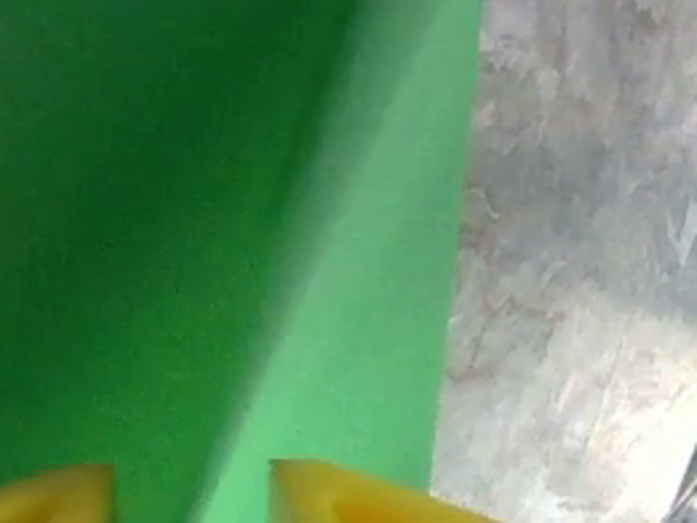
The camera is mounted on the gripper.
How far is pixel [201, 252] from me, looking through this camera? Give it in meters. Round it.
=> It's roughly 0.09m from the lens.
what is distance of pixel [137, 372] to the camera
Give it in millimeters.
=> 93mm, roughly.
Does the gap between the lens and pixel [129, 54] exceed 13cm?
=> Nope.
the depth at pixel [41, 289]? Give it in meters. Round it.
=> Pixel [41, 289] sits about 0.09m away.
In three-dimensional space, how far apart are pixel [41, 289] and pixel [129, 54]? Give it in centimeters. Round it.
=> About 2cm apart.
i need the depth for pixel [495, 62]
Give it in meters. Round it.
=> Roughly 0.18m from the viewpoint.
